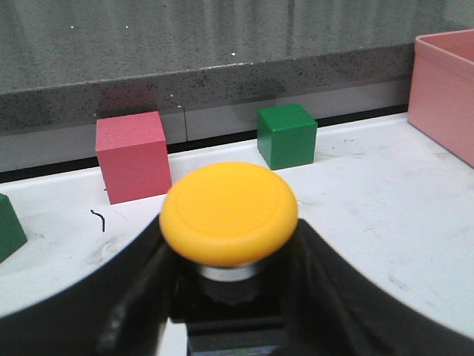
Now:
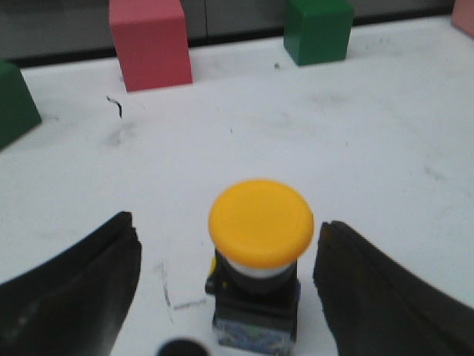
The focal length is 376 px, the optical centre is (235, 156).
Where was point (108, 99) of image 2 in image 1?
[91, 212]
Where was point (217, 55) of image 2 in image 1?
[196, 160]
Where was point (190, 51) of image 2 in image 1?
[170, 159]
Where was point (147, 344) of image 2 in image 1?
out of view
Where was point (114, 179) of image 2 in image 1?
hidden
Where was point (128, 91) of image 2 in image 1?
[111, 203]
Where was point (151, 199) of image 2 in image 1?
hidden
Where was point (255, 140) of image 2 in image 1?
hidden
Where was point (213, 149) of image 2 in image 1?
hidden
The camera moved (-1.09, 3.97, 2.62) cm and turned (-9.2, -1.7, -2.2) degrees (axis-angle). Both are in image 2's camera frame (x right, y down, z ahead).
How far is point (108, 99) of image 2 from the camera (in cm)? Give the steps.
In image 1: (91, 212)
Lens distortion: small
With the camera's turn undone = (91, 212) rotated by (9.2, 1.7, 2.2) degrees = (104, 146)
Shift in y = 146 - 99 = 47 px
Pixels from centre = 146 - 156 = -10 px
Depth = (focal length * move down - pixels from centre * move ahead) / shift = (376 * 3.97 - (-10) * 2.62) / 47 = (1492.72 - (-26.2)) / 47 = 1518.92 / 47 = 32.3 cm
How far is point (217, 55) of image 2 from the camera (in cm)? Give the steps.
In image 1: (196, 160)
Lens distortion: small
With the camera's turn undone = (196, 160) rotated by (9.2, 1.7, 2.2) degrees = (208, 98)
Shift in y = 98 - 55 = 43 px
Pixels from centre = 98 - 156 = -58 px
Depth = (focal length * move down - pixels from centre * move ahead) / shift = (376 * 3.97 - (-58) * 2.62) / 43 = (1492.72 - (-151.96)) / 43 = 1644.68 / 43 = 38.2 cm
